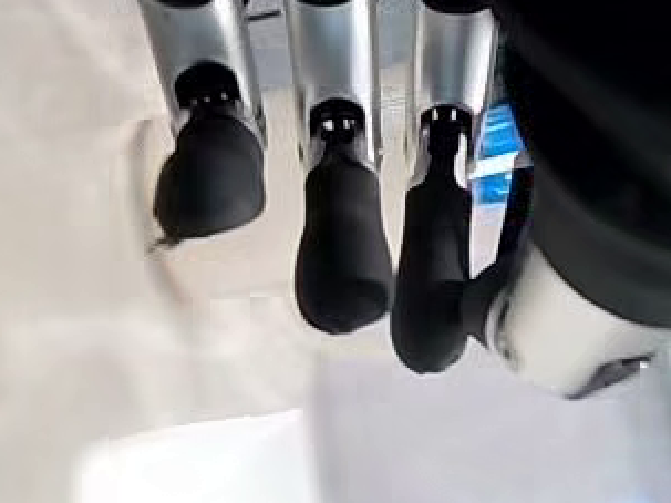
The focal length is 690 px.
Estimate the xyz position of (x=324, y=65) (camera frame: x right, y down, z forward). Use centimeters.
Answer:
(-0.2, -3.8, 14.2)

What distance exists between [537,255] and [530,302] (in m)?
0.011

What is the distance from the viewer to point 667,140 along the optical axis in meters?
0.054

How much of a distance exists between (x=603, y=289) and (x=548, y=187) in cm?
1.5

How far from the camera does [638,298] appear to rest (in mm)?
71

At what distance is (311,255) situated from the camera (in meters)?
0.133

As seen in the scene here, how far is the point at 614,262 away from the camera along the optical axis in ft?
0.222

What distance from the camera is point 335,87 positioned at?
5.74 inches

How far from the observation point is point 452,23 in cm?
12.0

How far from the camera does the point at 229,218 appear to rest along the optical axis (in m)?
0.130

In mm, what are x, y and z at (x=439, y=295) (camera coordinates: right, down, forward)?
(20, 9, 131)

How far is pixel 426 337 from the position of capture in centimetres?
13.4

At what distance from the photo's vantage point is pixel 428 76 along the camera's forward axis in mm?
133

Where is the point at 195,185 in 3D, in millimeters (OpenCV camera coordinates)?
(-24, -12, 126)

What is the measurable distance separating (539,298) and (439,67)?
62 millimetres
